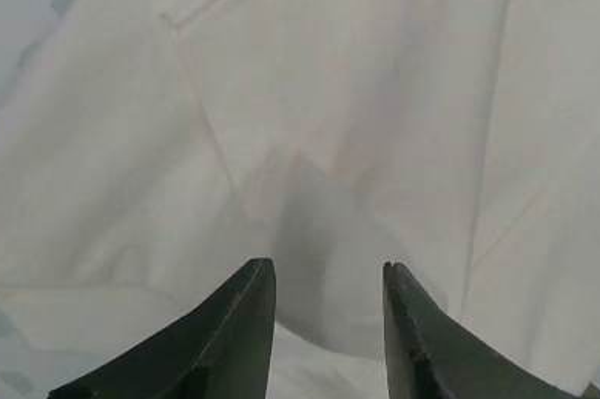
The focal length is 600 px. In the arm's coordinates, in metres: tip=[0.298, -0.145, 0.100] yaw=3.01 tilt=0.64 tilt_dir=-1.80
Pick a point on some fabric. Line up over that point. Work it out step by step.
Fabric: at (321, 63)
Going straight down, the gripper lands at: (318, 188)
Error right in the picture: about 0.001 m
Error up in the picture: about 0.048 m
Picture right, in the arm's axes = (cos(yaw), sin(yaw)) = (cos(3.01), sin(3.01)) = (-0.991, 0.131)
Picture up, in the arm's axes = (-sin(yaw), cos(yaw)) = (-0.131, -0.991)
Move = error right * picture right + error up * picture up = 0.001 * (-0.991, 0.131) + 0.048 * (-0.131, -0.991) = (-0.007, -0.047) m
Target = tip + move = (0.298, -0.145) + (-0.007, -0.047) = (0.291, -0.192) m
Distance to move = sqrt((-0.007)^2 + (-0.047)^2) = 0.048 m
Lined up before the move (within 0.02 m)? 0.048 >= 0.02, so no
